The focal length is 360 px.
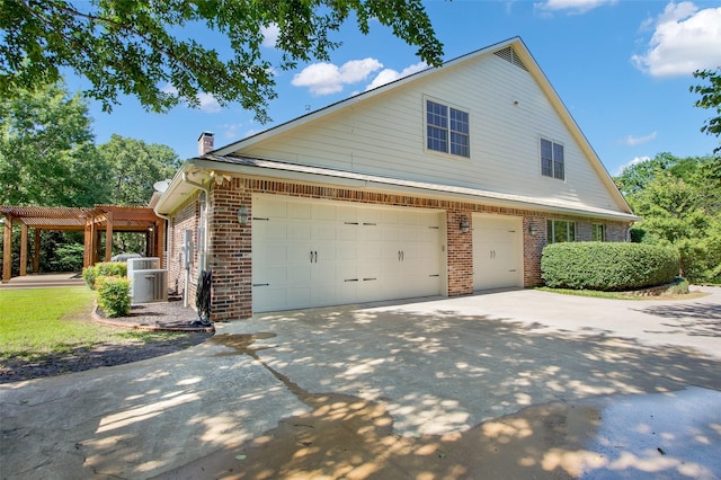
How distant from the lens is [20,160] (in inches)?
790

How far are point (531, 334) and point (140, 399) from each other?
516 centimetres

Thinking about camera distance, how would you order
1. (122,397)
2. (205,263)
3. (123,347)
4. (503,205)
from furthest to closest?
(503,205), (205,263), (123,347), (122,397)

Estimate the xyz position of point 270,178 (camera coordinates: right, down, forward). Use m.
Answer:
(-1.68, -1.15, 6.82)

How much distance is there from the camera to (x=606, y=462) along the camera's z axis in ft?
7.36

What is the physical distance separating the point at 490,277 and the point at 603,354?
679 centimetres

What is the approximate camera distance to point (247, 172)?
20.6ft

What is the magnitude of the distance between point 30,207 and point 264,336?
15.3 metres

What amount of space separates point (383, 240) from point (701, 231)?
1567 centimetres

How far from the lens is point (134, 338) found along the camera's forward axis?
5512mm

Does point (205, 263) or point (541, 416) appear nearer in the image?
point (541, 416)

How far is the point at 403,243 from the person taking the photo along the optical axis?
9.28 metres

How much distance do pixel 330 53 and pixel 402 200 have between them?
3711 millimetres

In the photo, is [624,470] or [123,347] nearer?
[624,470]

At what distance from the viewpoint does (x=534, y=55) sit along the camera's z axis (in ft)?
43.4

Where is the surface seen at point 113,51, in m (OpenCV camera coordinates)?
(-3.94, -3.01, 5.80)

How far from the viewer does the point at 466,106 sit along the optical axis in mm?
11164

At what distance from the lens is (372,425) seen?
2.73 metres

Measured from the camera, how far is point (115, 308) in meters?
7.09

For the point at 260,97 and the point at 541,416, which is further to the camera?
the point at 260,97

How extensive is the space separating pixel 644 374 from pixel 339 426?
3296 mm

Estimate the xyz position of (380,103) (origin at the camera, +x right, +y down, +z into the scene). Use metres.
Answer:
(0.51, -3.52, 9.36)

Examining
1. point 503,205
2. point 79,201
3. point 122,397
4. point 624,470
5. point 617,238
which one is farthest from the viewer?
point 79,201
